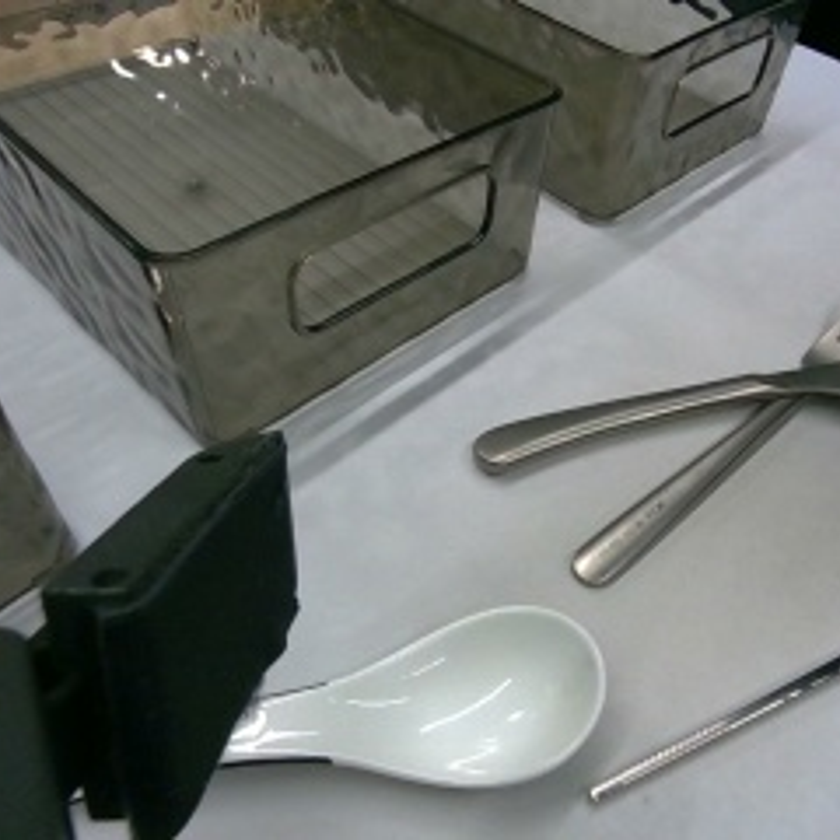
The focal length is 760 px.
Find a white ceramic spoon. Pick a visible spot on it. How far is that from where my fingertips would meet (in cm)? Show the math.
Where the fingertips would meet: pixel (582, 470), depth ≈ 11.4 cm
White ceramic spoon: pixel (453, 694), depth ≈ 19.2 cm
Ahead = object depth - fingertip depth = 19.2 - 11.4 = 7.8 cm
Right of the fingertips ≈ -2.6 cm
Down from the fingertips ≈ 6.2 cm
Total distance = sqrt(ahead^2 + right^2 + down^2) = sqrt(7.8^2 + (-2.6)^2 + 6.2^2) = 10.3 cm
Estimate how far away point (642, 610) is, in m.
0.22
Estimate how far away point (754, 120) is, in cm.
39.9
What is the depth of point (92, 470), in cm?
22.9
